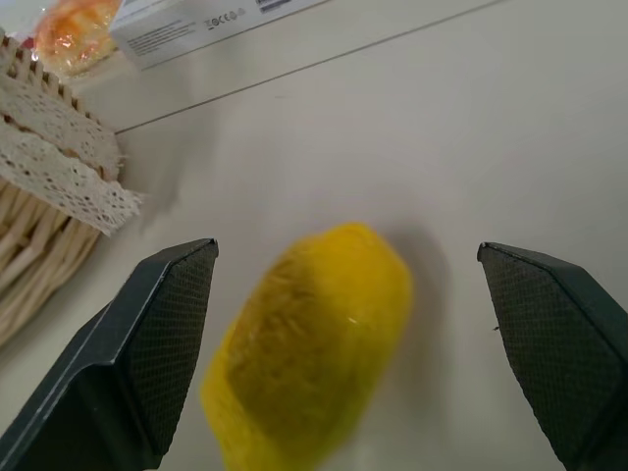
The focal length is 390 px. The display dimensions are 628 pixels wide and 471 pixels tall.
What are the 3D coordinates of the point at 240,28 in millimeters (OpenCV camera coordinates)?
(-49, -148, 276)

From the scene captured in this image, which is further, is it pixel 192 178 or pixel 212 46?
pixel 212 46

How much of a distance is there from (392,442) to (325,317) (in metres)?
0.039

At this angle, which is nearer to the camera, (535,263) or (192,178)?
(535,263)

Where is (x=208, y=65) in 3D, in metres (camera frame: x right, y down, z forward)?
(-0.074, -0.126, 0.285)

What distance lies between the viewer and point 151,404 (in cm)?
6.3

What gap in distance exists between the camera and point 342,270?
0.108 meters

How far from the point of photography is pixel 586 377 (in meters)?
0.062

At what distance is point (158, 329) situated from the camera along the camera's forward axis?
66 millimetres

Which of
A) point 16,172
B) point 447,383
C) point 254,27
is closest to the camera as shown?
point 447,383

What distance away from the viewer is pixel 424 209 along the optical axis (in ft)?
0.480

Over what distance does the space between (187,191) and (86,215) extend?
0.052 meters

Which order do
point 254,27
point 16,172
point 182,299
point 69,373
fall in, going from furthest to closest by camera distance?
point 254,27
point 16,172
point 182,299
point 69,373

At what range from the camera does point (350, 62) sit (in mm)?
225

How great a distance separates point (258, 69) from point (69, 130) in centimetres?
12.3

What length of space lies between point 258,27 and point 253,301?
0.249m

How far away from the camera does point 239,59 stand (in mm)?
275

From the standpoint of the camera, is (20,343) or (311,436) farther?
(20,343)

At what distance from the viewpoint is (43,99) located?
0.197 metres

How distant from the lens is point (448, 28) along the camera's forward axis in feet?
0.688

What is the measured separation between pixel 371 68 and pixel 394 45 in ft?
0.067

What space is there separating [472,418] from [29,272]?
0.646ft

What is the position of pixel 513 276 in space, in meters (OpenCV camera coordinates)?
(0.046, 0.009, 0.086)
